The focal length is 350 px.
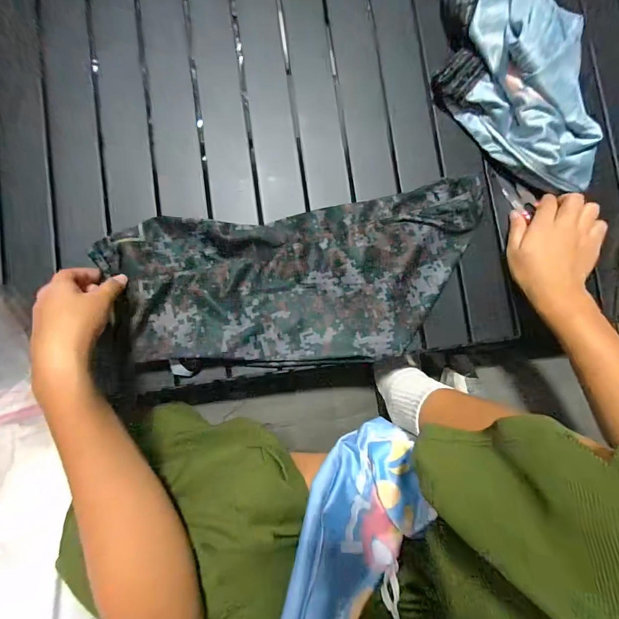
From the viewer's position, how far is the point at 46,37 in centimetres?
41.9

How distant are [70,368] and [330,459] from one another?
0.293 meters

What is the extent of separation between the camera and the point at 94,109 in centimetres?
41.5

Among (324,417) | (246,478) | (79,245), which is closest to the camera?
(246,478)

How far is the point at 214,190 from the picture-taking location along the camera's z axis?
41.9cm

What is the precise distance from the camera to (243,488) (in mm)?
351

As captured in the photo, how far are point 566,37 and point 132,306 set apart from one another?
23.00 inches

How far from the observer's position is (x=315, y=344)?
0.405 m

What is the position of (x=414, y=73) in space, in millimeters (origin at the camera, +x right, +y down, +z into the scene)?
(138, -309, 455)

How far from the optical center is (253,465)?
1.216ft

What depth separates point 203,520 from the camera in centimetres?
32.5

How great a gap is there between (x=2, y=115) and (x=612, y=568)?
0.638 meters

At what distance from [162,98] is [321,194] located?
0.738 ft

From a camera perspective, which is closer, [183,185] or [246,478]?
[246,478]

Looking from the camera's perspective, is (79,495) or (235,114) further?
(235,114)

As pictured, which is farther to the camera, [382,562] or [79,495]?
[382,562]

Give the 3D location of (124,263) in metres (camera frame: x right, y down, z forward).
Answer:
(-0.205, -0.052, 0.387)

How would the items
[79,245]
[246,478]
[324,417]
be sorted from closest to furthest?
[246,478]
[79,245]
[324,417]

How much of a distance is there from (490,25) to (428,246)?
0.272m

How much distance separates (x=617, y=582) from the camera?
158mm

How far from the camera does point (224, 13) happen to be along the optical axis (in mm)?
437

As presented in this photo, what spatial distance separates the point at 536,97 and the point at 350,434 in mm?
464

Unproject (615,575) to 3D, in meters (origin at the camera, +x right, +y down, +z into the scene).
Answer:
(0.140, 0.121, 0.159)
